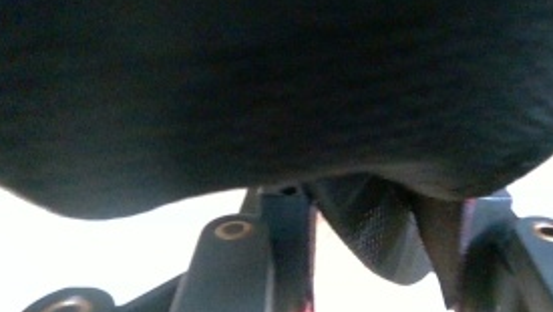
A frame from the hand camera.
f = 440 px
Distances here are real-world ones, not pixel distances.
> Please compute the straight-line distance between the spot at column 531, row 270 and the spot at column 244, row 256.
4.4 centimetres
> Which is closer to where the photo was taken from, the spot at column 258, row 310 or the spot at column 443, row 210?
the spot at column 258, row 310
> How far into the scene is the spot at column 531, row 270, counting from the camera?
6.3 centimetres
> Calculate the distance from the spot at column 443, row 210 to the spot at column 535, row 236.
1.9 centimetres
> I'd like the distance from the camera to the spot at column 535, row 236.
6.9 centimetres
